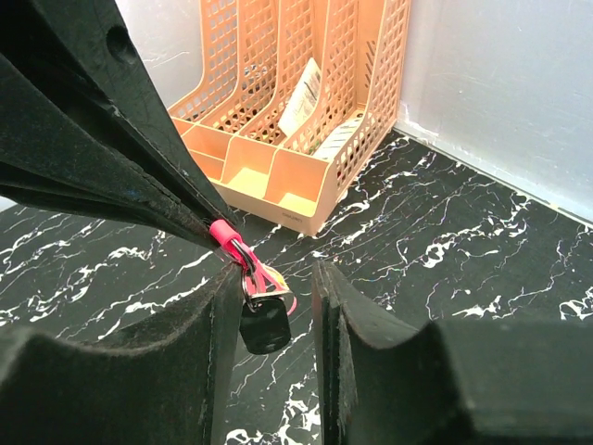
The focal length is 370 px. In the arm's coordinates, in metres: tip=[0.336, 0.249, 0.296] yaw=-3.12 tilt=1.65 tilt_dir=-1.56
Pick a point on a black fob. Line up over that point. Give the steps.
Black fob: at (264, 328)
Where the gripper would land: (318, 442)
Gap right in the image ≈ -0.006 m
Gap up in the image ≈ -0.019 m, after correcting for the viewing angle (in raw pixels, the point is above the landing spot)
Image right, in the arm's axes = (cos(yaw), sin(yaw)) = (cos(-3.12), sin(-3.12)) = (-1.000, -0.022)
Image up, in the arm's axes = (-sin(yaw), cos(yaw)) = (0.022, -1.000)
Move = gap right × image right + gap up × image up = -0.006 × (-1.000, -0.022) + (-0.019) × (0.022, -1.000) = (0.006, 0.019) m
New position = tip + move = (0.336, 0.249) + (0.006, 0.019) = (0.342, 0.268) m
Distance to move = √(0.006² + 0.019²) = 0.01992 m
Lined up to begin with (within 0.02 m)? 0.01992 < 0.02, so yes
